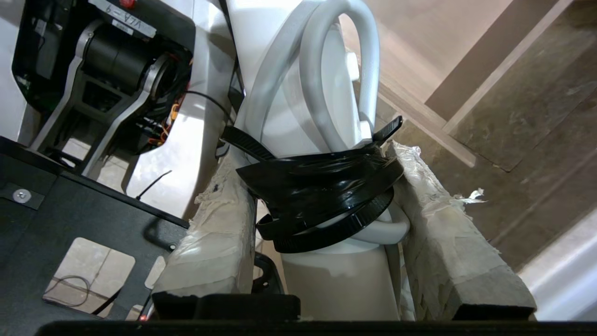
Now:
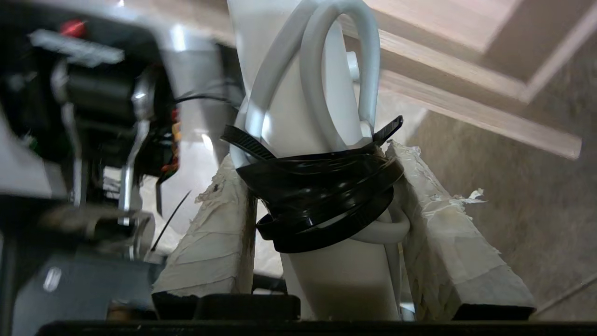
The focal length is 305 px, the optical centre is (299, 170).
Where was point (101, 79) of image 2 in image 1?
[123, 49]
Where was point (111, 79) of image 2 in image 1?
[132, 52]
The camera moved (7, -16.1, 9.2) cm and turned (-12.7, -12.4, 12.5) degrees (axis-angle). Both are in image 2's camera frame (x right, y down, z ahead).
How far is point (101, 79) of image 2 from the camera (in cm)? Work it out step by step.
In image 1: (123, 49)
Lens distortion: small
Without the rotation = (123, 49) rotated by (12.7, 12.4, -12.5) degrees = (161, 17)
Parallax in y = 17 - 79 = -62 px
Pixels from centre = 17 - 170 = -153 px
Depth = (focal length * move down - pixels from centre * move ahead) / parallax = (305 * (-16.1) - (-153) * 9.2) / (-62) = (-4910.5 - (-1407.6)) / (-62) = -3502.9 / (-62) = 56.5 cm
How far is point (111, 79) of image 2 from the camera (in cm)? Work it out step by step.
In image 1: (132, 52)
Lens distortion: small
Without the rotation = (132, 52) rotated by (12.7, 12.4, -12.5) degrees = (170, 17)
Parallax in y = 17 - 79 = -62 px
Pixels from centre = 17 - 170 = -153 px
Depth = (focal length * move down - pixels from centre * move ahead) / parallax = (305 * (-16.1) - (-153) * 9.2) / (-62) = (-4910.5 - (-1407.6)) / (-62) = -3502.9 / (-62) = 56.5 cm
